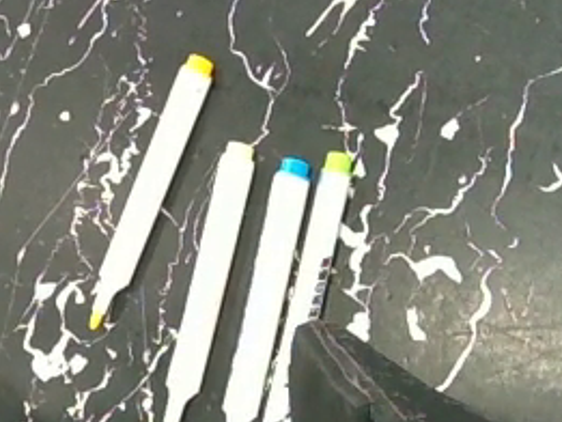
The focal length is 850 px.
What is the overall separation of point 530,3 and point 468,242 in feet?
0.276

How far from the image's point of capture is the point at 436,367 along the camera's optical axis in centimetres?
28.5

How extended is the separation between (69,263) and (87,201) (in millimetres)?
26

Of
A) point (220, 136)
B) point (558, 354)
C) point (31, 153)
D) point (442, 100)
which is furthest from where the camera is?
point (31, 153)

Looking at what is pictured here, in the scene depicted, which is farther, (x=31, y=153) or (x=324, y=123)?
(x=31, y=153)

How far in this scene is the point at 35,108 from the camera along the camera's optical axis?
0.354 metres

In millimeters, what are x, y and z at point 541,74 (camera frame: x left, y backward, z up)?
(-85, -296, 45)

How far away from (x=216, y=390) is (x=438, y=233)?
95 millimetres

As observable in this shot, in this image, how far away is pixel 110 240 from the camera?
1.084ft

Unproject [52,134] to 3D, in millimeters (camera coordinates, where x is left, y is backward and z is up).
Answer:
(96, -349, 32)

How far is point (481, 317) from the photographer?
285 millimetres

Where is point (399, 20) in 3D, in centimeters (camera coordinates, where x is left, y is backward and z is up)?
(-4.1, -31.5, 6.8)

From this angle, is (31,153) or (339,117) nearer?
(339,117)

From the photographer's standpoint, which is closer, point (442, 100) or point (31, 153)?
point (442, 100)

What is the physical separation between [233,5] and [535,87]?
0.382ft

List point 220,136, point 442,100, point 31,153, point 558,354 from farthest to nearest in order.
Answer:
point 31,153, point 220,136, point 442,100, point 558,354

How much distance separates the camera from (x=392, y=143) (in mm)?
306

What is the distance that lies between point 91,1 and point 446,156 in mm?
164

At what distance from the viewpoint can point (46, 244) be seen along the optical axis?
1.111 feet

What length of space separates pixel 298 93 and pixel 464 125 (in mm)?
61

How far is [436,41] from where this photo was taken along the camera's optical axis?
30.9cm

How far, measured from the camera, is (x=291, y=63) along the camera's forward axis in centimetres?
32.4

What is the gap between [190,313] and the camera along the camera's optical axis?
30.3cm
